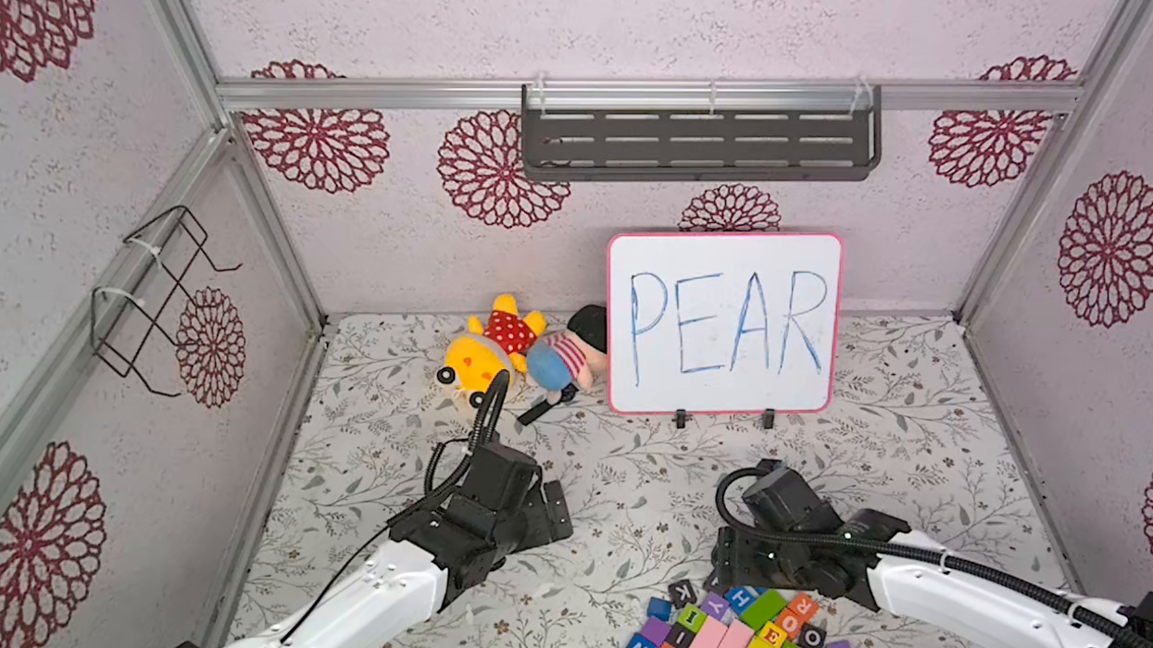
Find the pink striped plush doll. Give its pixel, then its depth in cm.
(576, 355), 108.8 cm
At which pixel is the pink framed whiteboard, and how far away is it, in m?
(697, 322), 1.034 m
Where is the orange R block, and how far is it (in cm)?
(802, 608), 88.7 cm
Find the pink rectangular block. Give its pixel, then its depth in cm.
(719, 643), 85.8 cm
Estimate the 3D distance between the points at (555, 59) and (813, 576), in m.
0.727
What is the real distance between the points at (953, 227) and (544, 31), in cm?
72.7
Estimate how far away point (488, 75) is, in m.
0.939
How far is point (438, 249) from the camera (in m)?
1.170
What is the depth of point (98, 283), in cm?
75.0
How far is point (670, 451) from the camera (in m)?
1.061
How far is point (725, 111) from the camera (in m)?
0.952
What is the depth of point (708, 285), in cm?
102.3
